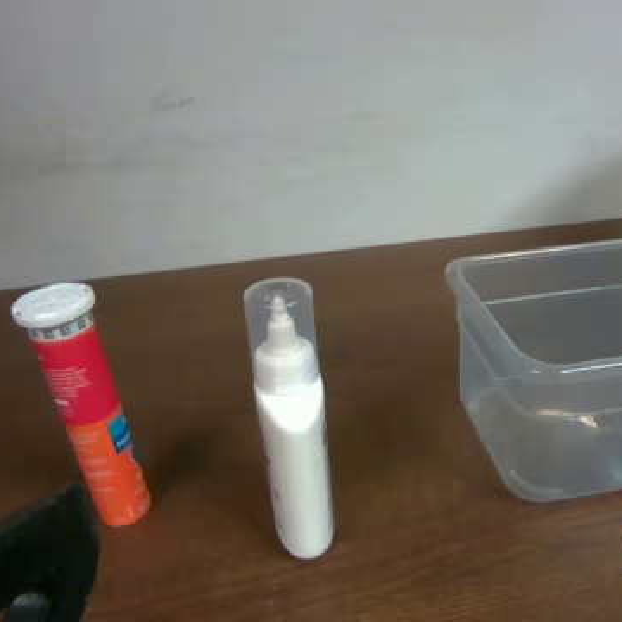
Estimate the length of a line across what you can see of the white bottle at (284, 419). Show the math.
True size ≈ 2.7 cm
Edge pixels: (261, 422), (323, 416)
Apparent size = √((323 − 261)² + (422 − 416)²) = 62 px
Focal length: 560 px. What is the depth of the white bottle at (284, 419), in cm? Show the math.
Distance from the camera = focal length × true size ÷ apparent size = 560 × 2.7 ÷ 62 = 24.4 cm
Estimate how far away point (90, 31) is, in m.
0.495
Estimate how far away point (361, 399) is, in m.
0.405
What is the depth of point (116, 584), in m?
0.281
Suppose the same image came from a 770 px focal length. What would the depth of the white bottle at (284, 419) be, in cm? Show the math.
Distance from the camera = focal length × true size ÷ apparent size = 770 × 2.7 ÷ 62 = 33.5 cm
